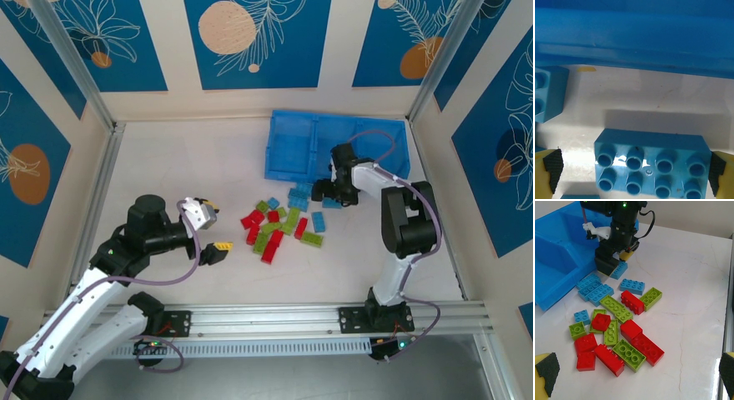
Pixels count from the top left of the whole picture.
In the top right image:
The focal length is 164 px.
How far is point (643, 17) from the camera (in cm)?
3.9
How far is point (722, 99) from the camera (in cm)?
9.3
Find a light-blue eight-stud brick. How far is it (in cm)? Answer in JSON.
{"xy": [651, 164], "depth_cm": 9.1}
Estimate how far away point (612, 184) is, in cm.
9.2
